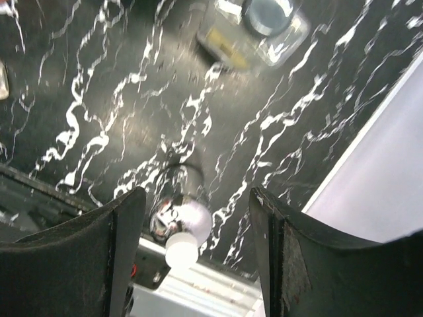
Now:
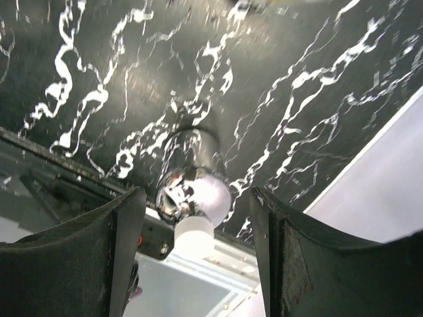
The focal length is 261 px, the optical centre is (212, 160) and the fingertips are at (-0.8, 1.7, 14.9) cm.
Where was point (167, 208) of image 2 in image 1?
[159, 229]
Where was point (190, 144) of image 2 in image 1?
[178, 179]
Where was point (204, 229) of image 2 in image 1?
[190, 241]
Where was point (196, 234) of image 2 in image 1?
[184, 245]
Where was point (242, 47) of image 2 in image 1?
[218, 99]
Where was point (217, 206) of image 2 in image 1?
[201, 226]
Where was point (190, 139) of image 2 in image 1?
[178, 175]
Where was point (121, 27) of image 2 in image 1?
[121, 87]
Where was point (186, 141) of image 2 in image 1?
[174, 176]
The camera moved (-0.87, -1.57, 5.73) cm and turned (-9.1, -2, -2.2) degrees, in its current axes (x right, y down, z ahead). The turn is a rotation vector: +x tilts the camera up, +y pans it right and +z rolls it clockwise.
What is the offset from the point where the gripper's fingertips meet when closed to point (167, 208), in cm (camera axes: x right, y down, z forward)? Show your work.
Match in image 1: (159, 229)
Lens distortion: small
With the camera's turn undone = (159, 229) rotated by (9.1, 2, 2.2) degrees = (168, 184)
Shift in y = 184 - 208 = -24 px
Pixels from centre = 184 - 160 = 24 px
Depth = (focal length * move down - pixels from centre * move ahead) / shift = (261 * (-1.57) - 24 * 5.73) / (-24) = (-409.77 - 137.52) / (-24) = -547.29 / (-24) = 22.8 cm
Right of the camera = (x - centre x) * depth / focal length = (167 - 212) * 22.8 / 261 = -3.9 cm
Down from the camera = (y - centre y) * depth / focal length = (208 - 160) * 22.8 / 261 = 4.2 cm
From the fingertips = (right, down, depth) - fingertips = (-3.9, 4.2, 22.8) - (-0.8, 1.7, 14.9) = (-3.1, 2.5, 7.9) cm
Would the fingertips close on that exact spot? no
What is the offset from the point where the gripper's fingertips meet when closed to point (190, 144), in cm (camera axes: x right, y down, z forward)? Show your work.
Match in image 1: (178, 179)
Lens distortion: small
With the camera's turn undone = (178, 179) rotated by (9.1, 2, 2.2) degrees = (187, 136)
Shift in y = 136 - 144 = -8 px, too small to triangulate
Estimated depth: about 29.4 cm
Right of the camera = (x - centre x) * depth / focal length = (190 - 212) * 29.4 / 261 = -2.5 cm
Down from the camera = (y - centre y) * depth / focal length = (144 - 160) * 29.4 / 261 = -1.8 cm
From the fingertips = (right, down, depth) - fingertips = (-2.5, -1.8, 29.4) - (-0.8, 1.7, 14.9) = (-1.7, -3.5, 14.5) cm
Would the fingertips close on that exact spot? no
